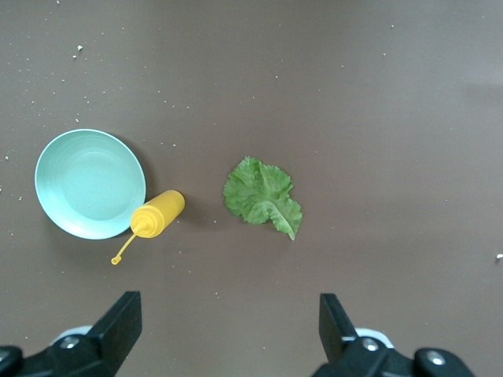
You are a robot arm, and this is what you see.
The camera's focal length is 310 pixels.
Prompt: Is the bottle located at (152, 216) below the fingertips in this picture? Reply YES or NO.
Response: NO

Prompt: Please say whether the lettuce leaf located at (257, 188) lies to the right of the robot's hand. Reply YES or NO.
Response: YES

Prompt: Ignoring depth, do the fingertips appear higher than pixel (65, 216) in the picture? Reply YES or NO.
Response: NO

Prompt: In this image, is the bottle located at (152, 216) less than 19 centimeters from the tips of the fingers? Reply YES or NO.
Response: NO

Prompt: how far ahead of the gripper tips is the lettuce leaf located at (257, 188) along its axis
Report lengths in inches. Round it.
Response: about 15 inches

